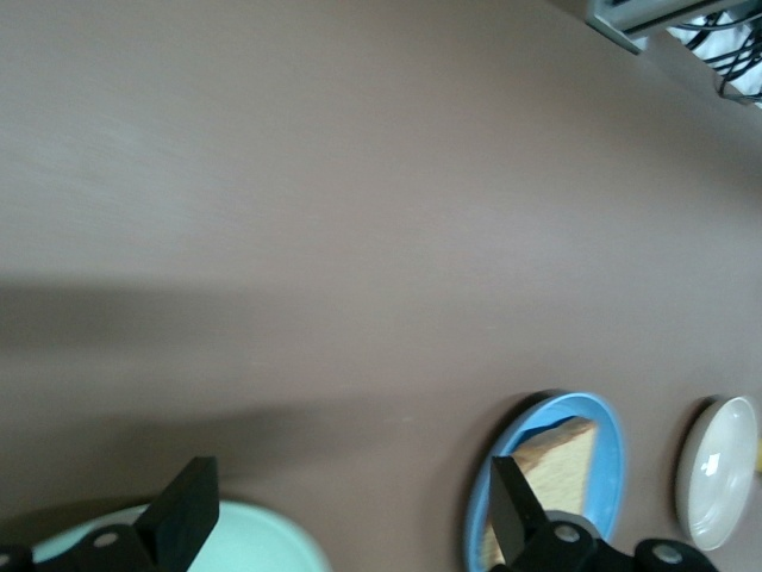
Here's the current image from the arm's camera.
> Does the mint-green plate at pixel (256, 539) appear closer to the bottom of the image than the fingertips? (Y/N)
Y
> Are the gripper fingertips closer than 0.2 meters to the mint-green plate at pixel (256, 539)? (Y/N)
Y
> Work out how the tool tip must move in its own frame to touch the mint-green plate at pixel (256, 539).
left by 0.057 meters / down by 0.074 meters / forward by 0.070 meters
